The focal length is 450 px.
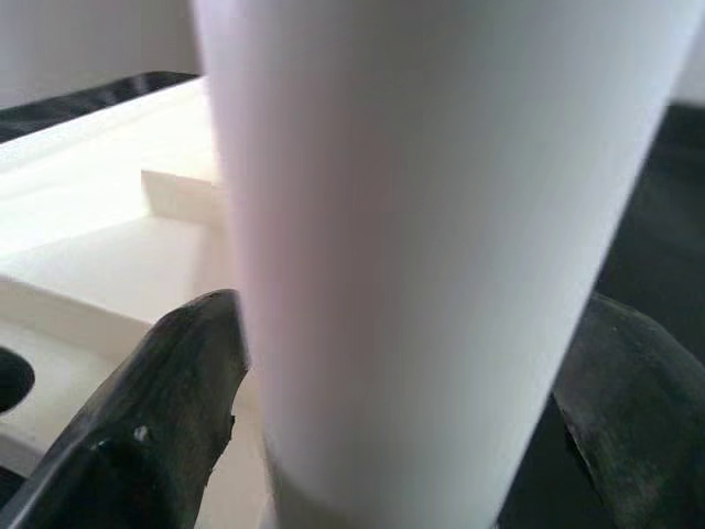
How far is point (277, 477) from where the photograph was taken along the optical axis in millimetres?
72

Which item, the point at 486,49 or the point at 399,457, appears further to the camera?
the point at 399,457

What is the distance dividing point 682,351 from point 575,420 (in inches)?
0.75

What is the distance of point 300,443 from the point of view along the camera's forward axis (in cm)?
6.3

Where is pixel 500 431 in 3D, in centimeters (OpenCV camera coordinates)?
(2.2, 2.6, 6.6)

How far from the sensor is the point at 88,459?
0.05m

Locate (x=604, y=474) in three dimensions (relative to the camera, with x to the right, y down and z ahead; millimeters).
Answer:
(39, 33, 68)

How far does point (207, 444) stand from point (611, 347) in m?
0.06

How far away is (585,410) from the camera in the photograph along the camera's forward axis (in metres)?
0.07

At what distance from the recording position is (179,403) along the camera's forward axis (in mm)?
63

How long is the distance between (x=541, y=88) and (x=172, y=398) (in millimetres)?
60

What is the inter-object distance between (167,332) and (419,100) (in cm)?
5.3

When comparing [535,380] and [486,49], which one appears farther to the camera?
[535,380]

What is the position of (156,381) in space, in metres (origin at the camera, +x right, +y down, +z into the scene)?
(-0.027, 0.017, 0.062)

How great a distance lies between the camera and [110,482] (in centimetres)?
5.6

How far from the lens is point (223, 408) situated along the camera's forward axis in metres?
0.07

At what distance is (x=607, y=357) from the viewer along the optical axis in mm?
70

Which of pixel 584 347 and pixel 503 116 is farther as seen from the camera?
pixel 584 347

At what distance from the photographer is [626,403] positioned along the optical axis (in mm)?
67
